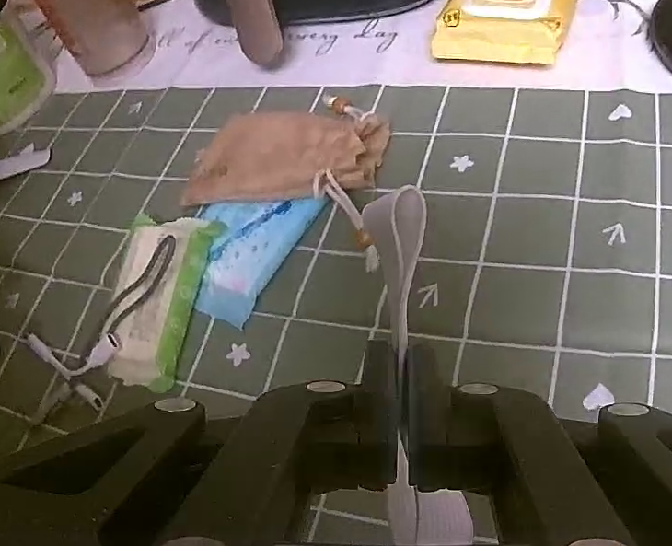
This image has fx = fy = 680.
Query: Point (623, 369) — depth, in centimetres?
Result: 31.2
Query: What is the depth value of point (184, 114), in centimetres?
Result: 52.9
Query: Estimate how far from the lens point (283, 134) is. (Unit: centimetres)
Result: 45.0
Query: How much farther from the camera is point (443, 268) than point (63, 468), in centimetres?
Result: 30.2
